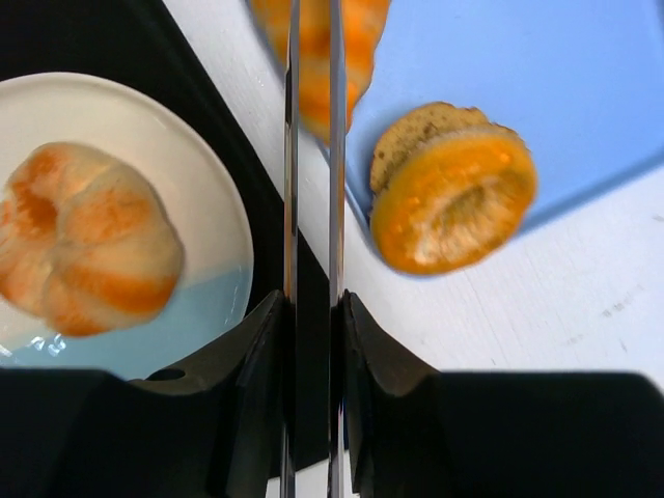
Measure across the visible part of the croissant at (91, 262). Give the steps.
Actual span: about 10.4 cm
Endpoints: (91, 147), (91, 334)
Apparent span = 334 - 147 = 187 px
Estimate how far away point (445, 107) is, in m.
0.216
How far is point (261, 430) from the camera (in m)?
0.098
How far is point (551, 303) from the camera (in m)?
0.291
